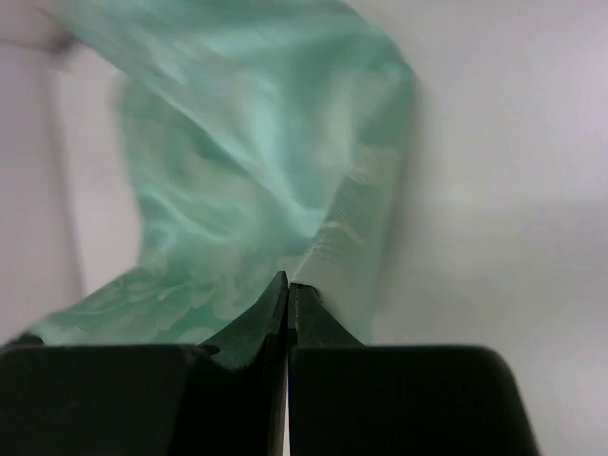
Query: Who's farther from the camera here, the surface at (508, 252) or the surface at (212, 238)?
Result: the surface at (212, 238)
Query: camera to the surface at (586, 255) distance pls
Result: 18.4 centimetres
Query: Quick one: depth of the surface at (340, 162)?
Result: 26.0 centimetres
